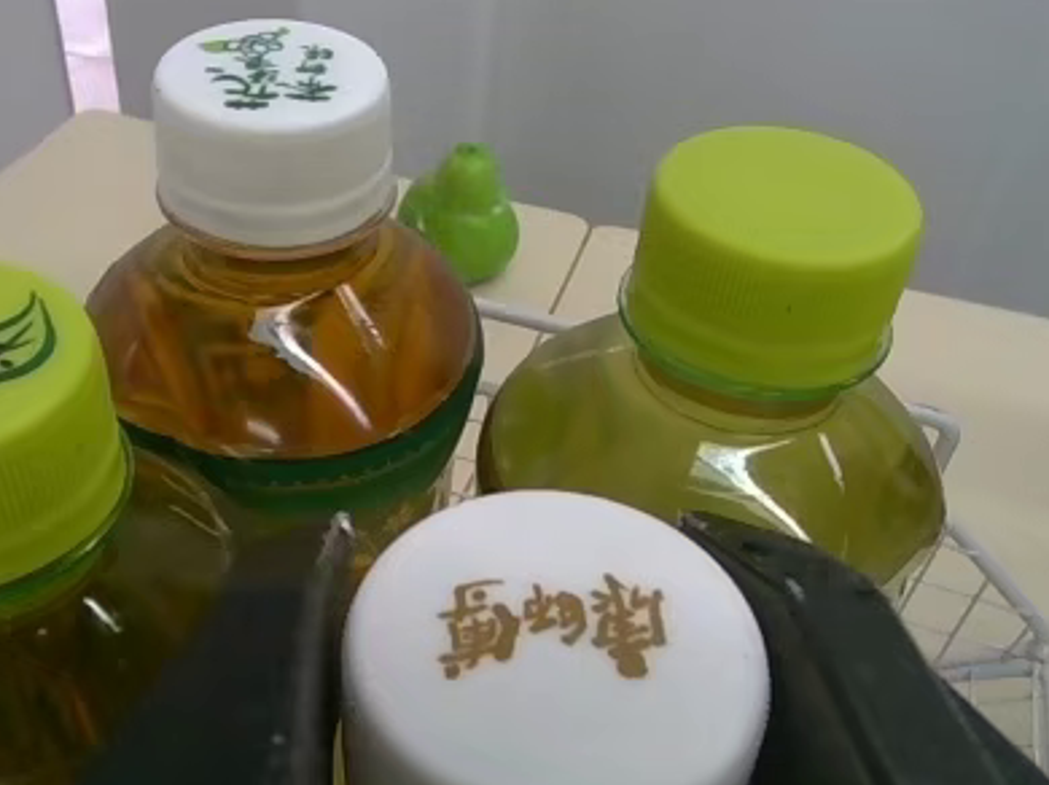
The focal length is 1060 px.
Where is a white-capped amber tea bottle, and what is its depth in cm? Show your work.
Pixel: (291, 337)
Opposite edges: (235, 507), (368, 47)
Apparent span = √((368 − 235)² + (507 − 47)²) = 479 px
Actual span ≈ 6.2 cm
Depth = focal length × actual span / apparent span = 1060 × 6.2 / 479 = 13.7 cm
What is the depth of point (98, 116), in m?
0.79
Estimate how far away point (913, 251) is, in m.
0.11
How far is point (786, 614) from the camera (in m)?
0.08
